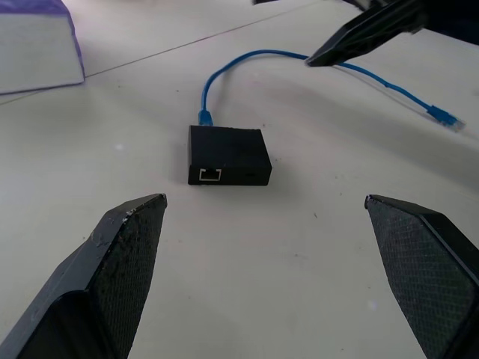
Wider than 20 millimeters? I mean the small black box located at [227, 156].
yes
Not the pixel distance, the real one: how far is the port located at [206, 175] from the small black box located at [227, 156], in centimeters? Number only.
1.7
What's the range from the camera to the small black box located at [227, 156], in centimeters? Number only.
18.5
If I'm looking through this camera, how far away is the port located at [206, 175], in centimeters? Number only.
18.2
